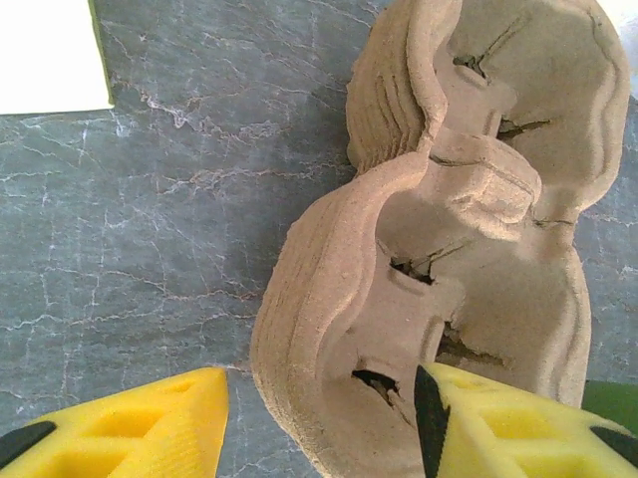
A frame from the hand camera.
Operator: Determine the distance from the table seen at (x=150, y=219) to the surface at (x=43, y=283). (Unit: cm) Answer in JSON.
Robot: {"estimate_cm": 4.8}
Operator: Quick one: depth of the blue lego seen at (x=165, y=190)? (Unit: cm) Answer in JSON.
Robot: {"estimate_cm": null}
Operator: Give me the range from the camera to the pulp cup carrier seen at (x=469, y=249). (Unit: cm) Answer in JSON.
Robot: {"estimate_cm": 14.5}
